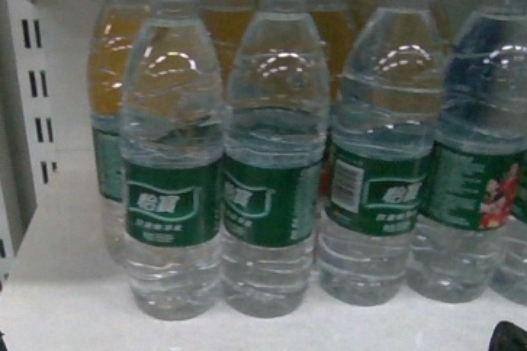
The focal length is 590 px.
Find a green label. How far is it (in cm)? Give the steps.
Position in the image: (269, 200)
Endpoints: (224, 200), (314, 206)
Apparent span = √((314 - 224)² + (206 - 200)²) = 90 px
Physical span ≈ 5.5 cm
Distance = focal length × physical span / apparent span = 590 × 5.5 / 90 = 36.1 cm
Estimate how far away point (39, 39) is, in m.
0.560
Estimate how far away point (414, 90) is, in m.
0.340
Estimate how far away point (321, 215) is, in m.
0.403
